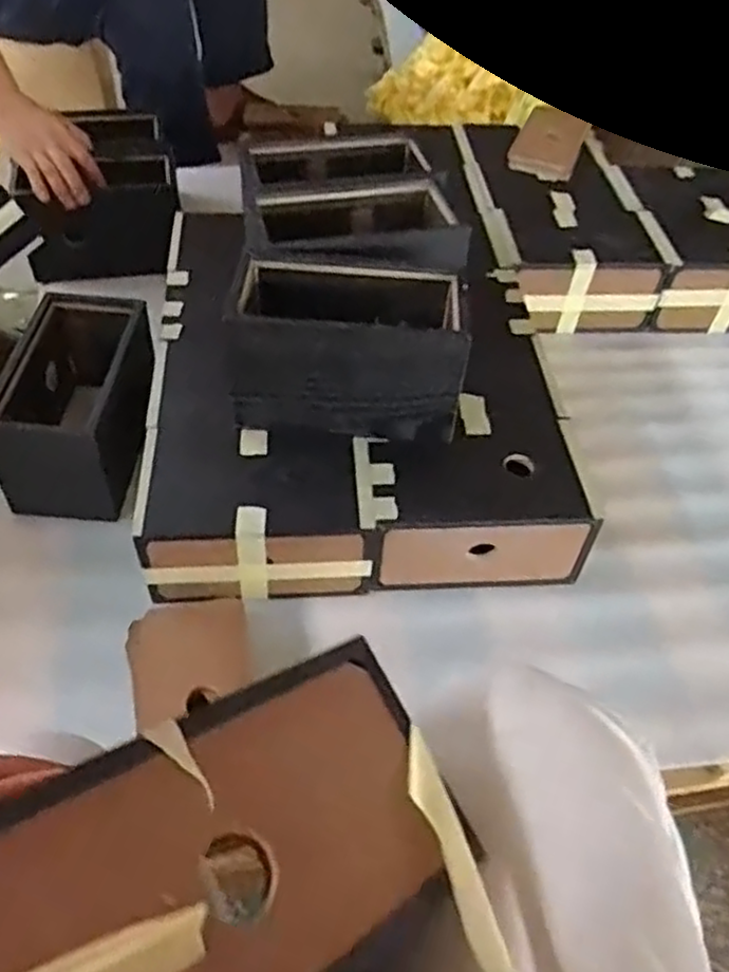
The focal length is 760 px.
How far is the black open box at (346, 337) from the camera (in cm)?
72.5
